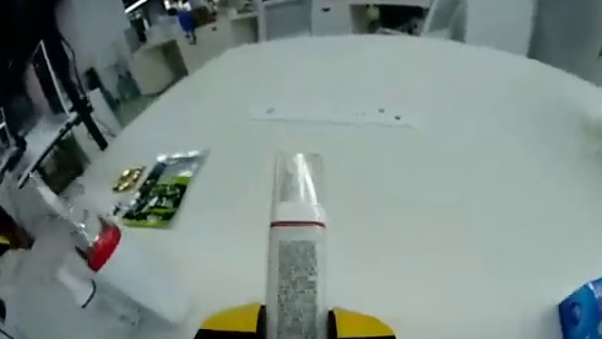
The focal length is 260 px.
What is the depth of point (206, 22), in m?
2.33
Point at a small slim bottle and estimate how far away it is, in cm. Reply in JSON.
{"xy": [297, 312], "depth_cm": 9.9}
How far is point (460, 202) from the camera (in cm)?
25.6
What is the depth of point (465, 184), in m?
0.27
